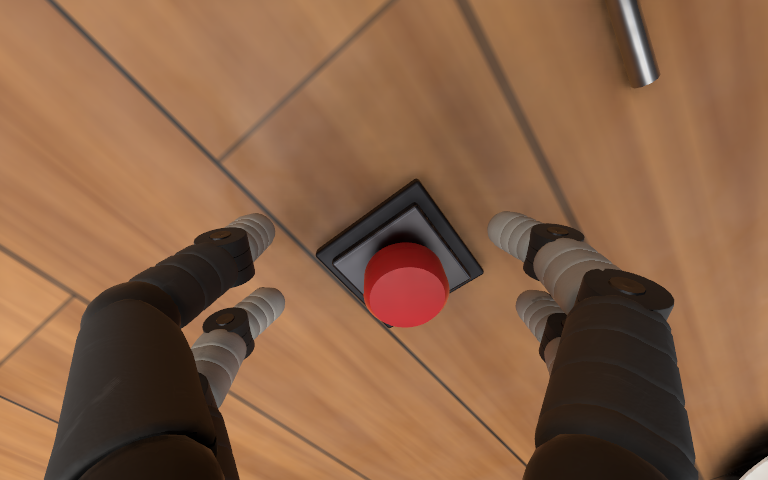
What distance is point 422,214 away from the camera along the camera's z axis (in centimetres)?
15.0

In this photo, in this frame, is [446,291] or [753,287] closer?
[446,291]

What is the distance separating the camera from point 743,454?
294 mm

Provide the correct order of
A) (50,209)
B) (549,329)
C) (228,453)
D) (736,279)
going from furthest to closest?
(736,279) → (50,209) → (549,329) → (228,453)

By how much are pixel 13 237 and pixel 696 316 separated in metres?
0.420

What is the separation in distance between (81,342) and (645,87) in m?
0.216

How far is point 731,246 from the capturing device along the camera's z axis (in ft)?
0.598

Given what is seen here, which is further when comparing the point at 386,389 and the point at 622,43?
the point at 386,389

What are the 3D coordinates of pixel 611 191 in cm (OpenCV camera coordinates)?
(12.2, -2.6, 16.3)

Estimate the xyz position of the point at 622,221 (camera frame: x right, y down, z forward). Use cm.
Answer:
(13.5, -1.0, 17.2)

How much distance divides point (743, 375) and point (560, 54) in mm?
297

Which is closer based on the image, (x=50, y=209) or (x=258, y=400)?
(x=50, y=209)

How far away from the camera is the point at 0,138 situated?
14.1 cm

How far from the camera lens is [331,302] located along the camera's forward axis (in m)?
0.192

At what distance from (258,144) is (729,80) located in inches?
8.72

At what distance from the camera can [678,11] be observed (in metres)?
0.127

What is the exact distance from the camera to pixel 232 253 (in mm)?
99

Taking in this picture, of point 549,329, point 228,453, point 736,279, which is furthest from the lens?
point 736,279

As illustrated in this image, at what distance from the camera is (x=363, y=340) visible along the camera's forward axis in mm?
208

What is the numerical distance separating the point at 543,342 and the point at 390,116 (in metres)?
0.117

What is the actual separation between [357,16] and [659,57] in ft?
0.439

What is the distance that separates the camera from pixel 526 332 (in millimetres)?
210

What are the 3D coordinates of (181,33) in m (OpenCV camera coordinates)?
(-0.083, -0.085, 0.125)
